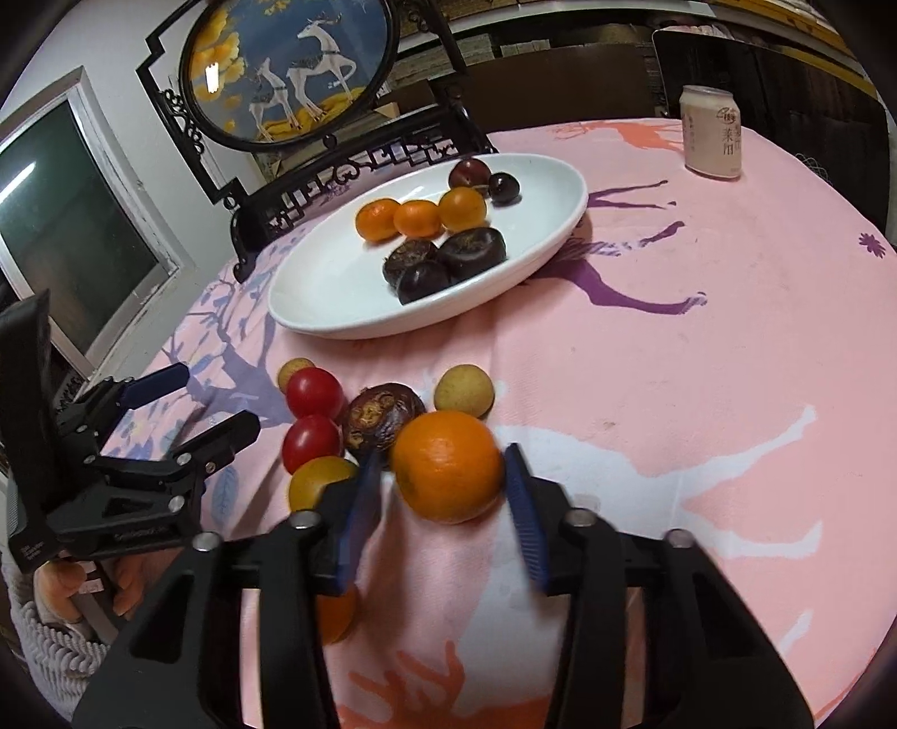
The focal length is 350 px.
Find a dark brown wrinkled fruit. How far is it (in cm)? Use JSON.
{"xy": [383, 418], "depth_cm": 14.2}
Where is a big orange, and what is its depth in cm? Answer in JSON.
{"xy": [447, 466], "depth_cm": 10.4}
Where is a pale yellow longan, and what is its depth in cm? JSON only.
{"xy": [464, 391], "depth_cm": 13.9}
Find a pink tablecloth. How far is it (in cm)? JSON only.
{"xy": [701, 393], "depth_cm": 11.6}
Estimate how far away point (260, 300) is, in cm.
32.7
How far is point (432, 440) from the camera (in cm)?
11.0
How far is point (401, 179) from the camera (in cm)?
33.1
